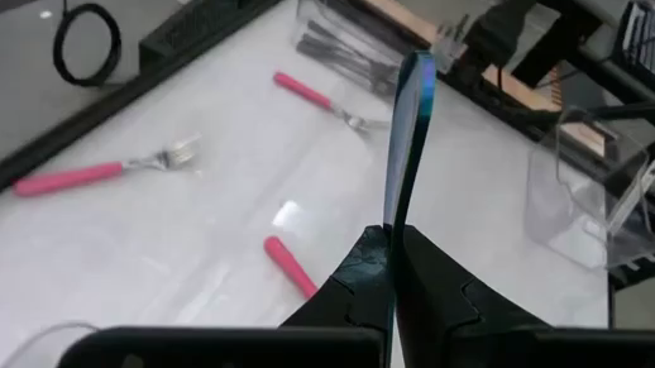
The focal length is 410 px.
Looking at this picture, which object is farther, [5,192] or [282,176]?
[282,176]

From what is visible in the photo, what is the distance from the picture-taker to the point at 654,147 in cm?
68.9

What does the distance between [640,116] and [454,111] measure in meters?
0.31

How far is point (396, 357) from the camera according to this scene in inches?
17.93

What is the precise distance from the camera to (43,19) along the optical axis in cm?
163.3

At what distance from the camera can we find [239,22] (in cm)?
66.8

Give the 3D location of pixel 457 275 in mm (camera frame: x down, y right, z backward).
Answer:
(17, 24, -75)

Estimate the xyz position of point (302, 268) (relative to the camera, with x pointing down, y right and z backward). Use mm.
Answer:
(97, -28, -471)

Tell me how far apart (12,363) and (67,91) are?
1405 mm

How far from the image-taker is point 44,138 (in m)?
0.45

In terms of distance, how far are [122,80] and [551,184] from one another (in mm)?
1530

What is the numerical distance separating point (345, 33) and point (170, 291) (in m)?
0.56

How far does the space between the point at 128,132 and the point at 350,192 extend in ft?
0.95

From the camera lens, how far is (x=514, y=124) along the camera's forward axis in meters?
0.78

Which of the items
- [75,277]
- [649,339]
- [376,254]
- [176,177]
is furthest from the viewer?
[176,177]

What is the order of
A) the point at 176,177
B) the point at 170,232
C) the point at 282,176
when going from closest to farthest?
the point at 170,232 < the point at 176,177 < the point at 282,176

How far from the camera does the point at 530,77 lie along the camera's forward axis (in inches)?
43.24

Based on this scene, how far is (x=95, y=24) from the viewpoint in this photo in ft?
5.36

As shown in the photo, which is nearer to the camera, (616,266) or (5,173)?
(5,173)

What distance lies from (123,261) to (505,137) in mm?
660

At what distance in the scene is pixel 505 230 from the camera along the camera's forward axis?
62.1 cm

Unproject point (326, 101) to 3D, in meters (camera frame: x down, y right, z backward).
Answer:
(-0.127, 0.000, -0.636)

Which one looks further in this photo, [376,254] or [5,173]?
[5,173]
